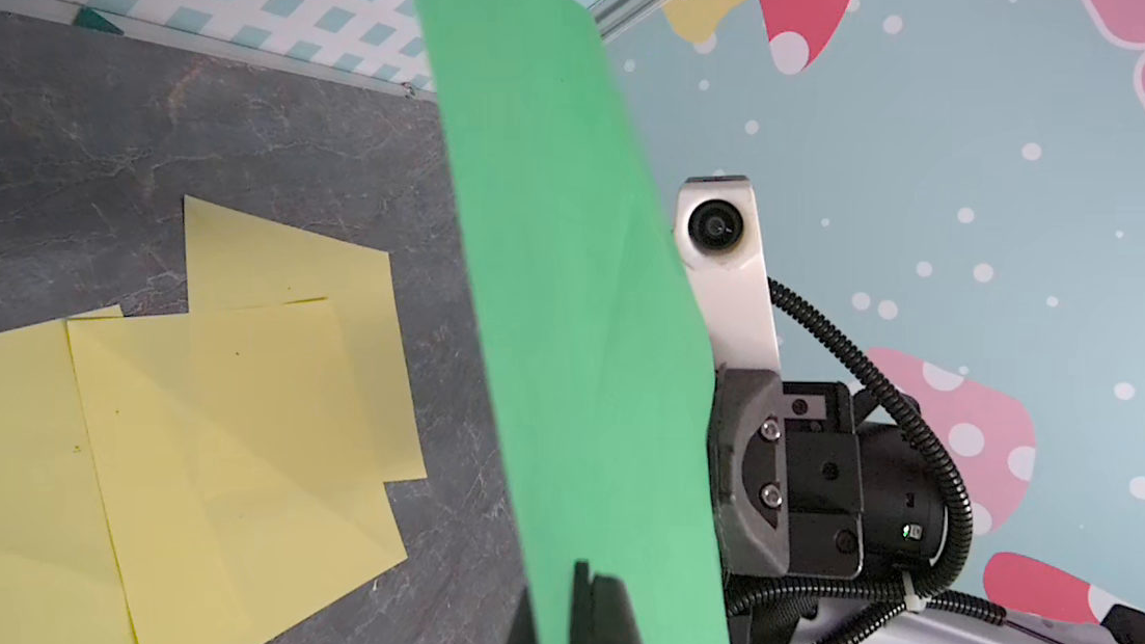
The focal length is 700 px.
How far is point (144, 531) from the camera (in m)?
0.37
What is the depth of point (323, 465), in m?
0.48
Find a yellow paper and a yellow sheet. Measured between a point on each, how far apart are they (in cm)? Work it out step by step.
Yellow paper: at (252, 261), depth ≈ 50.5 cm
Yellow sheet: at (245, 499), depth ≈ 42.3 cm
Difference in the image plane ≈ 13.6 cm
Depth difference = 50.5 - 42.3 = 8.2 cm
Total distance = √(difference in the image plane² + depth difference²) = √(13.6² + 8.2²) = 15.9 cm
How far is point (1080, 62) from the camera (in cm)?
66.4
